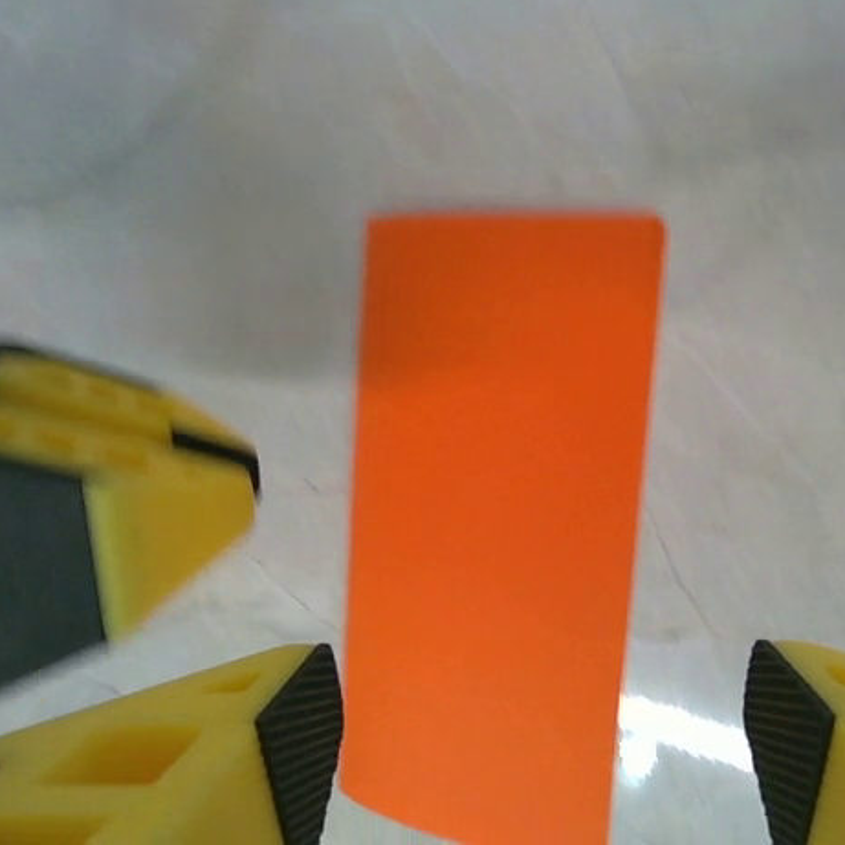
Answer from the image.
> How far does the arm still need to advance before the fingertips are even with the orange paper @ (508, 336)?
12.6cm
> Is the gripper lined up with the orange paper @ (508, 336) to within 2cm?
Yes
